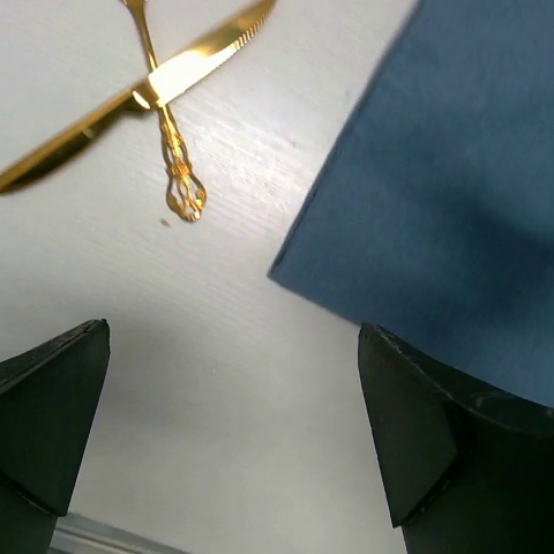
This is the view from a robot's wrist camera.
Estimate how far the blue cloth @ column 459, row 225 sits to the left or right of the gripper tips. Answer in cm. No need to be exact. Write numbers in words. Sixteen centimetres to the right
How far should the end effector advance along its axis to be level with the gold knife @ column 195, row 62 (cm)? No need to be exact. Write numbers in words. Twenty-one centimetres
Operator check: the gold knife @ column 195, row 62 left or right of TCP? Left
